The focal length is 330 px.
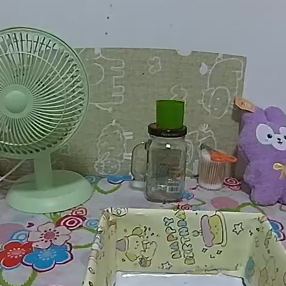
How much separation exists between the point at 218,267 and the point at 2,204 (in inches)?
16.94

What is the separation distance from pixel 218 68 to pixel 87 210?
1.358ft

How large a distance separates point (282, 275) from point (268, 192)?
34.8 cm

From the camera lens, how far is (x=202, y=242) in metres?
0.377

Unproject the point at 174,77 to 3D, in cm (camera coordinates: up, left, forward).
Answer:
(14.6, -6.8, 70.4)

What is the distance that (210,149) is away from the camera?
2.266 feet

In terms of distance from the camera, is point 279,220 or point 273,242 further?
point 279,220

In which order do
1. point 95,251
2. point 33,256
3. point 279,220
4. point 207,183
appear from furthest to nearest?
point 207,183
point 279,220
point 33,256
point 95,251

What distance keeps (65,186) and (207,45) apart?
423 millimetres

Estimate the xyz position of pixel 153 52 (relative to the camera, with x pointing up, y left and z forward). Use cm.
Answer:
(19.7, -2.4, 68.8)

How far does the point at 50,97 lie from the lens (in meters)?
0.476

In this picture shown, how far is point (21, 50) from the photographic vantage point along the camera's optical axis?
0.452m

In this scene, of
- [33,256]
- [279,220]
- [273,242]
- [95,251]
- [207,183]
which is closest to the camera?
[95,251]

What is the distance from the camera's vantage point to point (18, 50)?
450 mm

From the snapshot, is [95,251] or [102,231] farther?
[102,231]

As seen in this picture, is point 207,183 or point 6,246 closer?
point 6,246

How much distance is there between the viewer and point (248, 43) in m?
0.688

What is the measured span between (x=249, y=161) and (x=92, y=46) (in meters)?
0.409

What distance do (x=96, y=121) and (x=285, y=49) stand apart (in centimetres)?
46.8

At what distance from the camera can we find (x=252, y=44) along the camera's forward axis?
27.12 inches

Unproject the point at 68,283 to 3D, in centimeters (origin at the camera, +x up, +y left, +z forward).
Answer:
(-17.8, 9.5, 38.2)

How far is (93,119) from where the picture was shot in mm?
720

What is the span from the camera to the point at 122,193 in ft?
2.140
